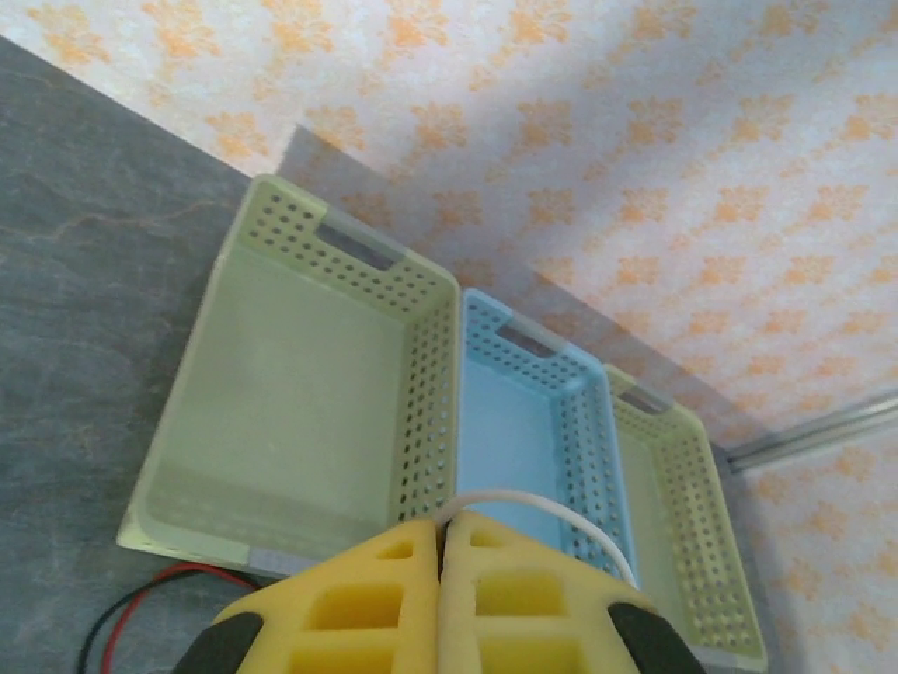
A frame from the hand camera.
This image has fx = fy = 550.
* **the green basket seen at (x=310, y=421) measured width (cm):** 20.8
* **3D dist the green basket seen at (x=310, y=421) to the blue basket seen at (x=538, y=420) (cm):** 28.8
